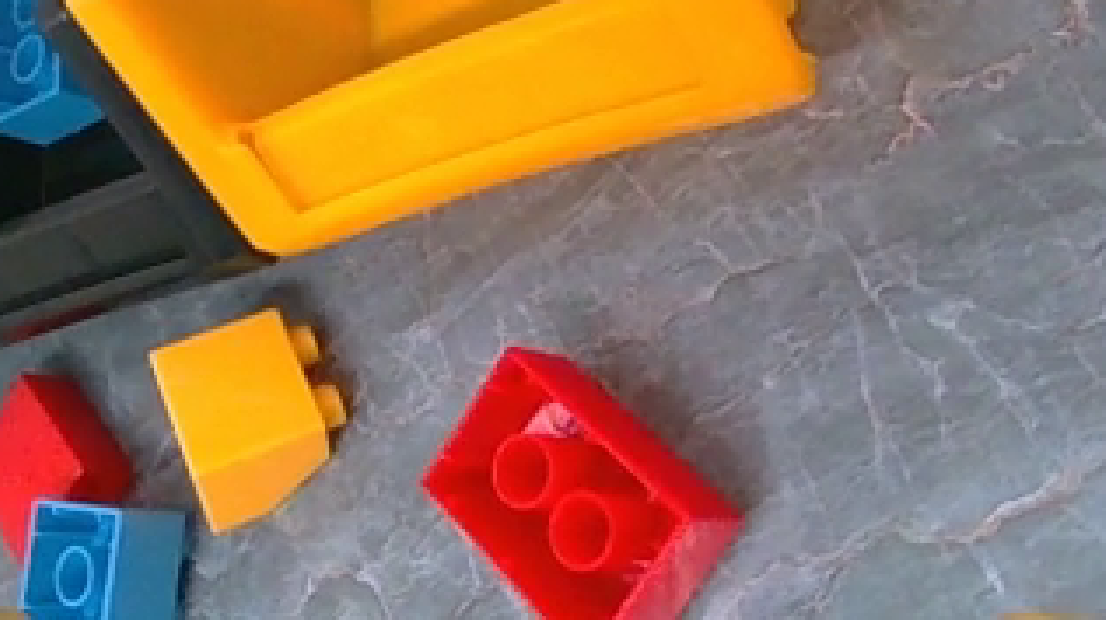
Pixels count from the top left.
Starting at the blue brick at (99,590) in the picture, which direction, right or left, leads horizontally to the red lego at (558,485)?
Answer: Right.
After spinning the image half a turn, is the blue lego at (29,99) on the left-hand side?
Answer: No.
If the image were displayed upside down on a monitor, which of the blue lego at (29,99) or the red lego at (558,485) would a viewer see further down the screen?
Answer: The blue lego.
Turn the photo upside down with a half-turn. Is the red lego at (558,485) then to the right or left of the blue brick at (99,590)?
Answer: Left.
